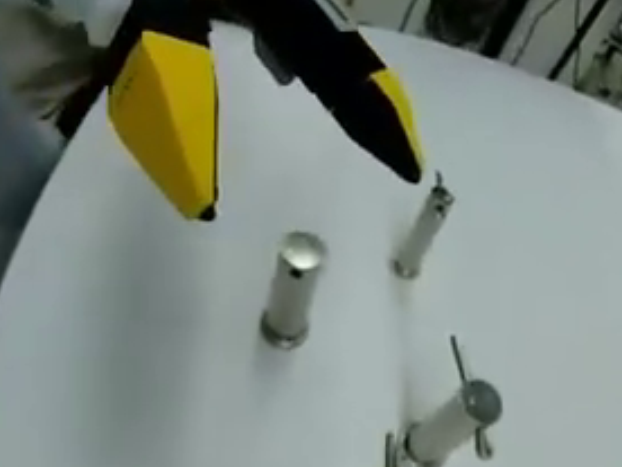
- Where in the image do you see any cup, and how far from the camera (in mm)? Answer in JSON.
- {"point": null, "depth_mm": null}
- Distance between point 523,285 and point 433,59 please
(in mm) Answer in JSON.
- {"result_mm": 294}
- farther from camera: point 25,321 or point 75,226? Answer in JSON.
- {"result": "point 75,226"}
